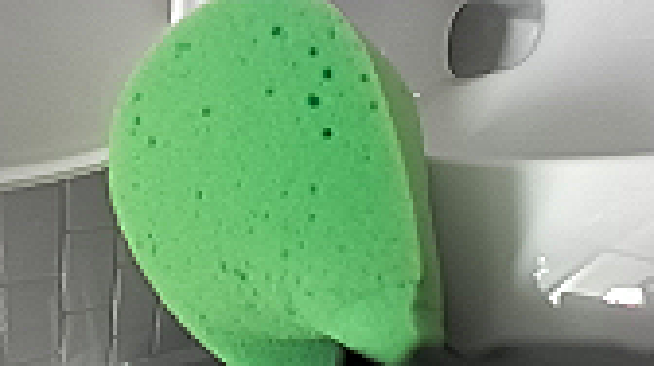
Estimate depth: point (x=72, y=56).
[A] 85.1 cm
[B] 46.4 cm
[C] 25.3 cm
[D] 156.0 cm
[C] 25.3 cm
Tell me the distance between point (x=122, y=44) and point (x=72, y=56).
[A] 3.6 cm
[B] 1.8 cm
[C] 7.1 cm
[A] 3.6 cm
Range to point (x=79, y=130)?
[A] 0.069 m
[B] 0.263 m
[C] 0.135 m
[B] 0.263 m
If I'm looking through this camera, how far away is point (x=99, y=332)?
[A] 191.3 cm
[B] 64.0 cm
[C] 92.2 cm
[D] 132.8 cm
[B] 64.0 cm
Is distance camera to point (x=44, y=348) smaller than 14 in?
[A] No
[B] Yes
[A] No
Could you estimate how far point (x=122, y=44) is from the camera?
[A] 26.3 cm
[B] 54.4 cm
[A] 26.3 cm
